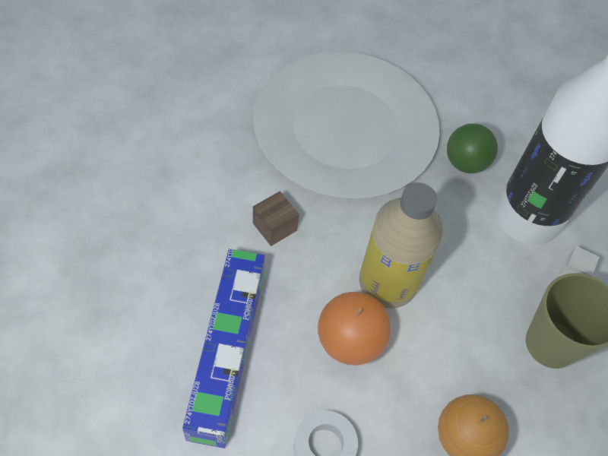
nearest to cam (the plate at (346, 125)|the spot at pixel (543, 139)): The spot at pixel (543, 139).
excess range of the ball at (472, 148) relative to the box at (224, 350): 13 cm.
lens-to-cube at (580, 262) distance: 76 cm.
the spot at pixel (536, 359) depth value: 72 cm.
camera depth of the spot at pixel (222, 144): 84 cm.
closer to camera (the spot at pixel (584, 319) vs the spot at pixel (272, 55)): The spot at pixel (584, 319).
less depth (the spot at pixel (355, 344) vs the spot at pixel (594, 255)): The spot at pixel (355, 344).
